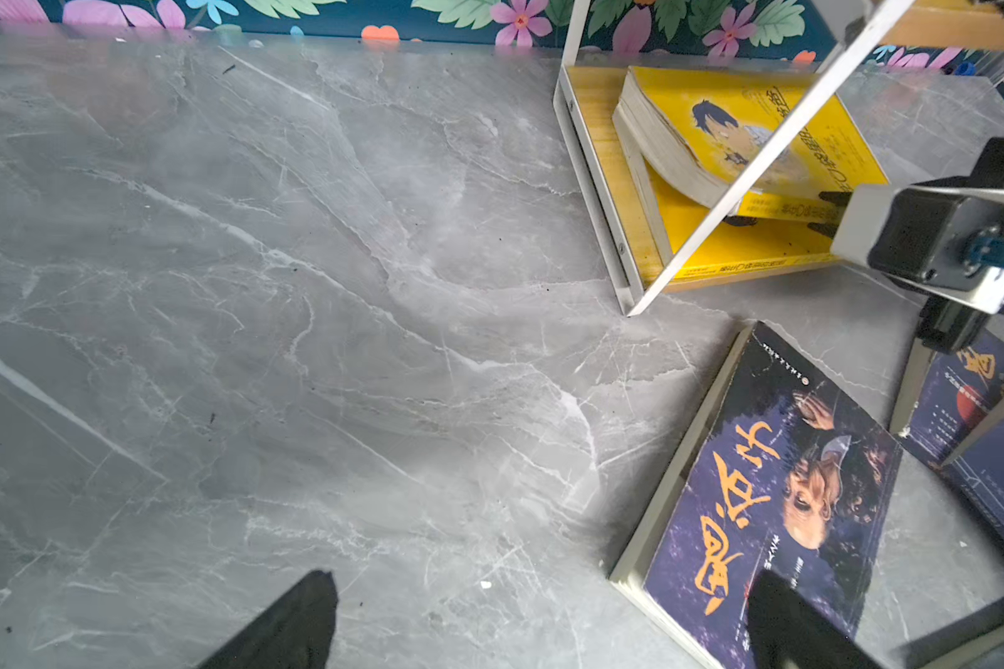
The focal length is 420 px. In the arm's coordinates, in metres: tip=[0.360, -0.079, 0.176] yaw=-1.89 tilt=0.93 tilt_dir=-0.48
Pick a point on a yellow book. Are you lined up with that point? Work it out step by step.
Yellow book: at (700, 119)
Where the gripper would land, going straight down: (480, 583)
Error right in the picture ≈ 0.134 m
Error up in the picture ≈ 0.278 m
Picture right, in the arm's axes = (cos(yaw), sin(yaw)) = (cos(-1.89), sin(-1.89)) = (-0.314, -0.949)
Picture up, in the arm's axes = (-sin(yaw), cos(yaw)) = (0.949, -0.314)
Move = error right * picture right + error up * picture up = 0.134 * (-0.314, -0.949) + 0.278 * (0.949, -0.314) = (0.222, -0.214) m
Goal = tip + move = (0.360, -0.079) + (0.222, -0.214) = (0.582, -0.293) m
Length of the move = sqrt(0.222^2 + (-0.214)^2) = 0.308 m
Lined up (within 0.02 m)? 0.308 >= 0.02, so no
